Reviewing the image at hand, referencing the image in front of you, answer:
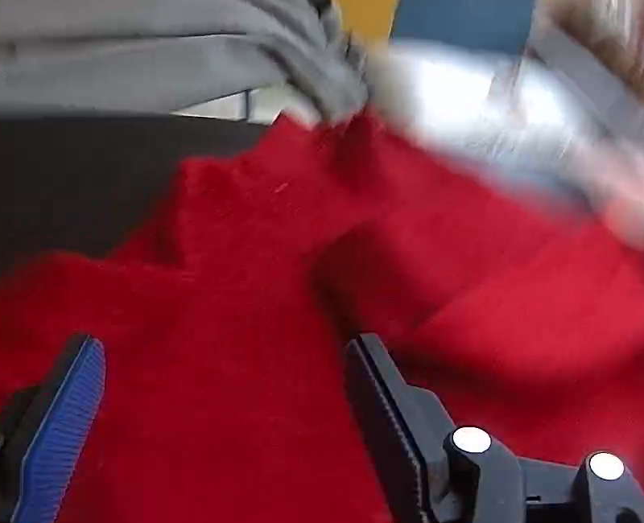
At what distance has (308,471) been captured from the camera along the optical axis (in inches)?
9.19

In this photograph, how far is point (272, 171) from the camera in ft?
1.175

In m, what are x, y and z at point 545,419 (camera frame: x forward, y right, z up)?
(0.279, 0.144, -0.101)

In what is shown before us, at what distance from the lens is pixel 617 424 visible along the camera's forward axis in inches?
11.49

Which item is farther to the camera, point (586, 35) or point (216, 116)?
point (586, 35)

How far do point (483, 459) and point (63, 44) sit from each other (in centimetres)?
66.3

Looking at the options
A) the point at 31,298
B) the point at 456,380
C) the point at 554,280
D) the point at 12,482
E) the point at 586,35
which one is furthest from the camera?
the point at 586,35

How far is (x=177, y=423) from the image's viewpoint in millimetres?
231

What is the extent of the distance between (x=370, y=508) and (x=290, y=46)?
621 millimetres

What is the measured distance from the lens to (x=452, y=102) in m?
0.760

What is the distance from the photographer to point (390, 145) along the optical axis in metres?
0.419

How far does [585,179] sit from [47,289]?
564 millimetres

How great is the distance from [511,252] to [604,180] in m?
0.277

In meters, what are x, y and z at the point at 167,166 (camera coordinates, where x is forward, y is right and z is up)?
(0.365, -0.120, 0.074)

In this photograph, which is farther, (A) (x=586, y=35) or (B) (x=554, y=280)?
(A) (x=586, y=35)

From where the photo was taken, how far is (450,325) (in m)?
0.263

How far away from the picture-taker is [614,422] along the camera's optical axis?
11.51 inches

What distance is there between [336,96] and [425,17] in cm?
34.9

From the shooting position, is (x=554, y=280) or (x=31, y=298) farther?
(x=554, y=280)

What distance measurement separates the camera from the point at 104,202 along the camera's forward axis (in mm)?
322

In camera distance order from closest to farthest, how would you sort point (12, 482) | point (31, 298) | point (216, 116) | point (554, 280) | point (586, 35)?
point (12, 482) < point (31, 298) < point (554, 280) < point (216, 116) < point (586, 35)

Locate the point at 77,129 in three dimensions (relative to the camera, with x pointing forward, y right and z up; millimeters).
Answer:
(363, -201, 108)

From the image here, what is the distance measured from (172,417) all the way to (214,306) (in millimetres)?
72
